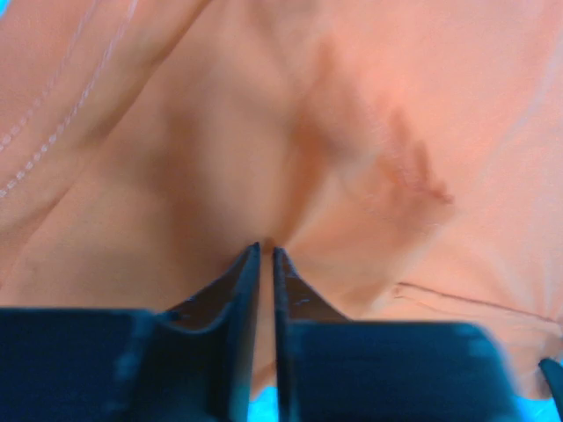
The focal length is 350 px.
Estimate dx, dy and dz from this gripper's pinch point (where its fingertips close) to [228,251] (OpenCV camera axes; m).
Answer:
(-0.017, -0.001, 0.001)

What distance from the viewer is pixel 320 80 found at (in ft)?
0.453

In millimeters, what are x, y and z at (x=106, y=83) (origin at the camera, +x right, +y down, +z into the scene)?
(-54, -40, 106)

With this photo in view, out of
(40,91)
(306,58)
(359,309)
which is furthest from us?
(359,309)

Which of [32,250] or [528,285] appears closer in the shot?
[32,250]

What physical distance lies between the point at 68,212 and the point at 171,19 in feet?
0.239

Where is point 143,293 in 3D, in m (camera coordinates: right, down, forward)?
(-0.056, 0.033, 0.142)

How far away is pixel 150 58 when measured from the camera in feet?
0.360

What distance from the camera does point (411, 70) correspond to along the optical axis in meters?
0.156

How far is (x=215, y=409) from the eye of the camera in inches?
2.88

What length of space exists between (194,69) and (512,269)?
287 mm

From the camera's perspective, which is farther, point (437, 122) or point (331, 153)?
point (437, 122)

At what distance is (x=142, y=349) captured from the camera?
0.040 metres

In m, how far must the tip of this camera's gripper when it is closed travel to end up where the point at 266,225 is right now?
0.013

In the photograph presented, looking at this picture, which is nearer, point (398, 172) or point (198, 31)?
point (198, 31)

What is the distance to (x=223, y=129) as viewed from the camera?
5.04 inches

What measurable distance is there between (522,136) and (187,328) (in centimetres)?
23.3

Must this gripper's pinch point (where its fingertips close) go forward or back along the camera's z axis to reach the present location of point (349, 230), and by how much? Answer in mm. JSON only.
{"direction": "forward", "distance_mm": 24}

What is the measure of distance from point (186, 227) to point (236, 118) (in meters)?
0.047

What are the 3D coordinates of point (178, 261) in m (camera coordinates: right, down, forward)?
(-0.042, 0.020, 0.143)

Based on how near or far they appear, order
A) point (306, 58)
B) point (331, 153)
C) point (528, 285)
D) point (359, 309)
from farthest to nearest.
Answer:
1. point (528, 285)
2. point (359, 309)
3. point (331, 153)
4. point (306, 58)

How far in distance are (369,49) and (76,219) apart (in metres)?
0.131

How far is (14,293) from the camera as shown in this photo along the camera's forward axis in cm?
12.0

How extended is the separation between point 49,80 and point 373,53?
0.119 metres

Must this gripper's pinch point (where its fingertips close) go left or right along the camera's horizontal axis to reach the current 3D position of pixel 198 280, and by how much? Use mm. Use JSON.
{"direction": "left", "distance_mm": 30}

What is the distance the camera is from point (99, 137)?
11.3cm

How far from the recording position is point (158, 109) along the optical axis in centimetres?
11.7
